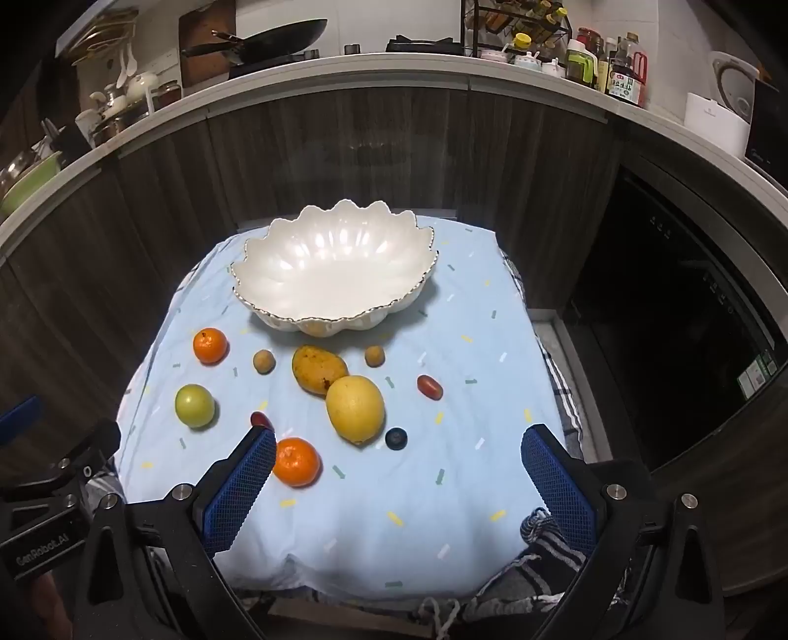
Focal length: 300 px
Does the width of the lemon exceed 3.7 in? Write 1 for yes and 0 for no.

0

